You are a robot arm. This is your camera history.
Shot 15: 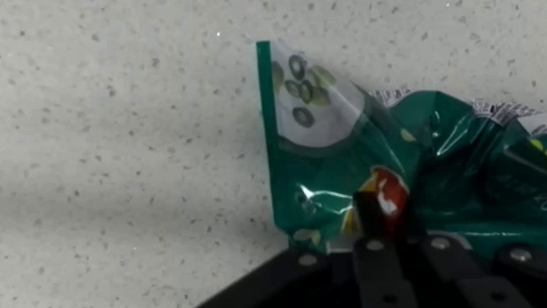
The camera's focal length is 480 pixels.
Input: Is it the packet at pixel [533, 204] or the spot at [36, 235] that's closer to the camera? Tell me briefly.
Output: The packet at pixel [533, 204] is closer.
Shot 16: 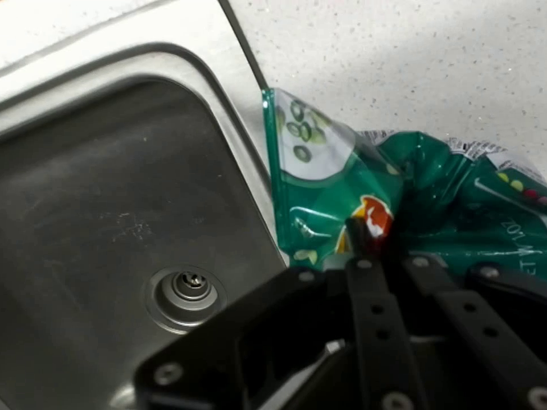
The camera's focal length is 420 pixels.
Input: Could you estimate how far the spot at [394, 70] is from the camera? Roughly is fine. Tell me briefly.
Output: Somewhere near 32 centimeters.
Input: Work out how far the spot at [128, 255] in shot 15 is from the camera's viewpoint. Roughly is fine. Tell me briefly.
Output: Looks like 22 centimeters.
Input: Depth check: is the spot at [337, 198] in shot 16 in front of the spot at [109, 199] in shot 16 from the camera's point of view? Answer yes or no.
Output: yes
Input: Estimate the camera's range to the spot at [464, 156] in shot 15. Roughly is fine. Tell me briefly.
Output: Depth: 15 centimeters.
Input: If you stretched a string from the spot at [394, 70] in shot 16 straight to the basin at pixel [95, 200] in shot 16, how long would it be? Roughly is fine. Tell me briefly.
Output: Approximately 38 centimeters.
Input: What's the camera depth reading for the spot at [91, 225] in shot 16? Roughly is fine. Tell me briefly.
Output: 53 centimeters from the camera.
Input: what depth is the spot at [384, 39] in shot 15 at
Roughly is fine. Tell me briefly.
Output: That's 19 centimeters.
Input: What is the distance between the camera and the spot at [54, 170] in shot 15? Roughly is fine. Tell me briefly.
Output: Looks like 20 centimeters.
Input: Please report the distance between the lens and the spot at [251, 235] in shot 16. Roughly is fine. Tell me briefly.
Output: 53 centimeters, roughly.
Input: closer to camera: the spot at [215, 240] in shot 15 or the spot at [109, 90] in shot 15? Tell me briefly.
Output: Pretty sure it's the spot at [109, 90] in shot 15.
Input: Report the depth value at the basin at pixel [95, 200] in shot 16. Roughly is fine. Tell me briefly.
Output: Close to 51 centimeters.
